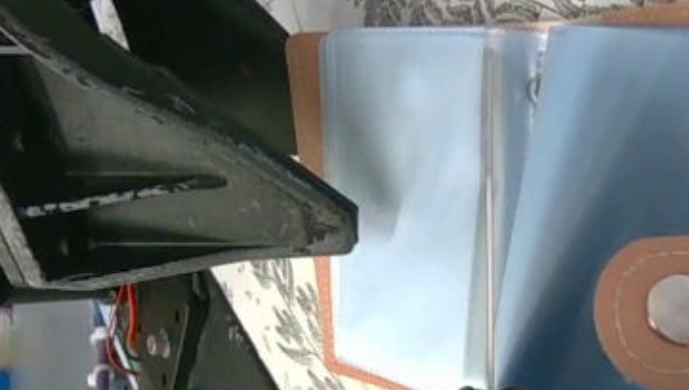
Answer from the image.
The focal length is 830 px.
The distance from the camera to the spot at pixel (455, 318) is 209 mm.
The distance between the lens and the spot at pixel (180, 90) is 209 mm.
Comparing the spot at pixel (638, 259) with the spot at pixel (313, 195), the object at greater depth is the spot at pixel (313, 195).
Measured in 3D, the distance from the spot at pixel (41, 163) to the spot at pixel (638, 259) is 153 mm.
